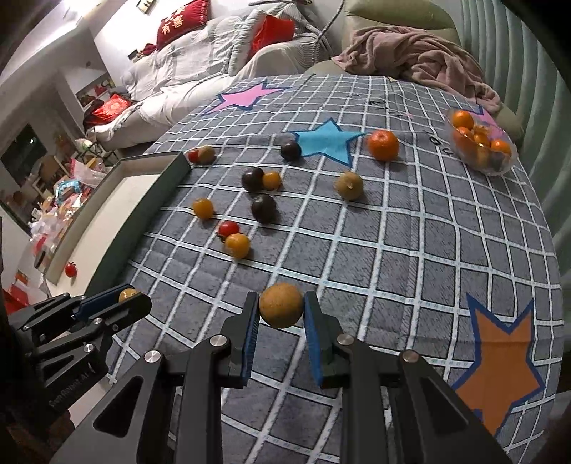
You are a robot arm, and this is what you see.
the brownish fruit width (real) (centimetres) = 2.3
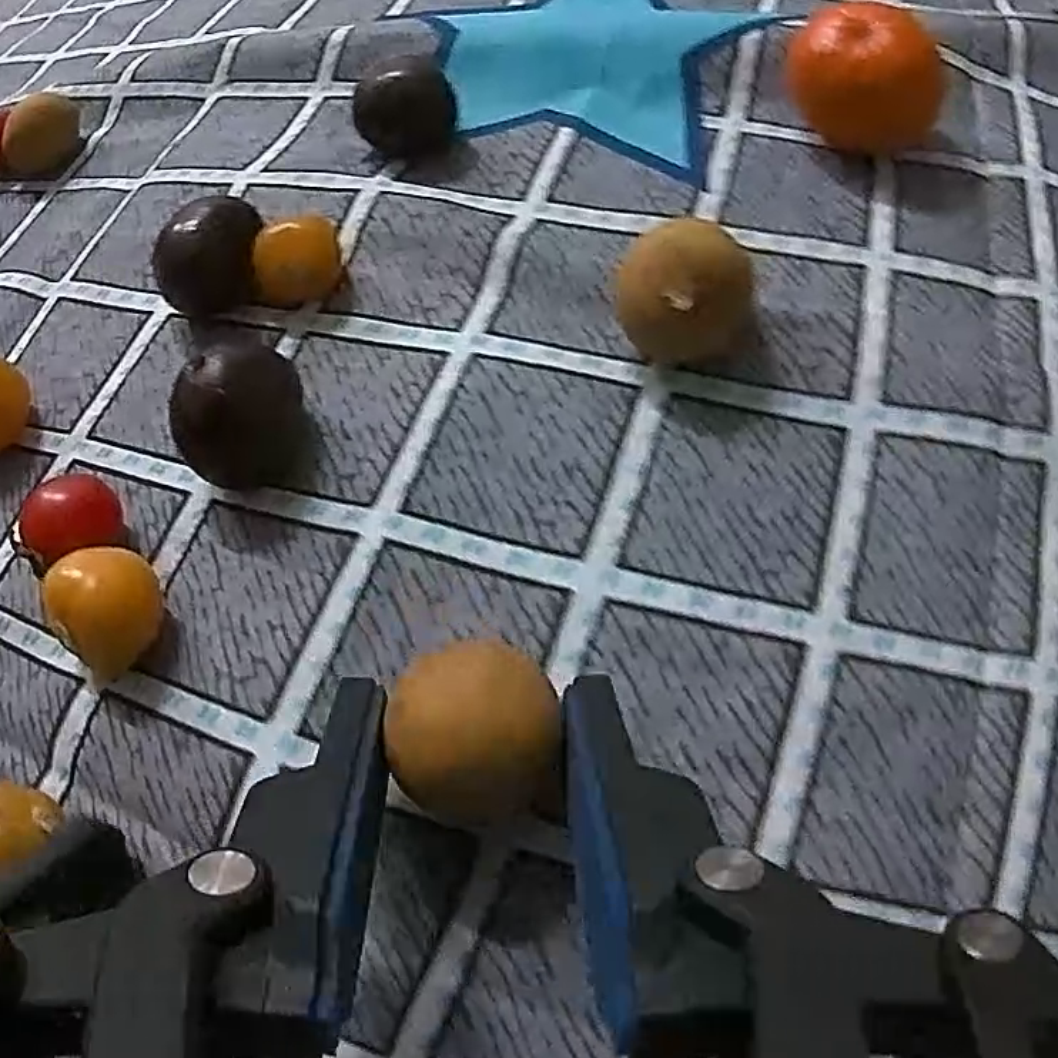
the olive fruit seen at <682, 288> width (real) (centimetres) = 2.6
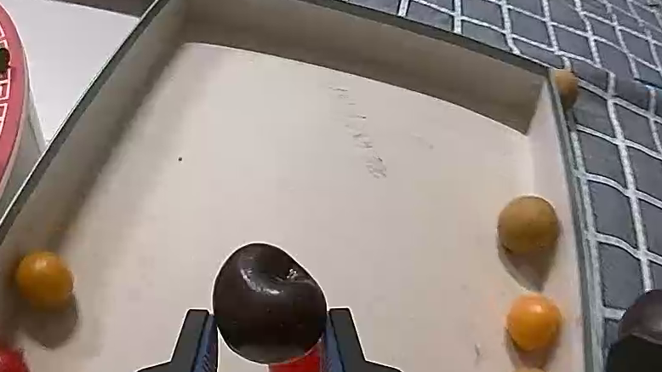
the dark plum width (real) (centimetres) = 2.8
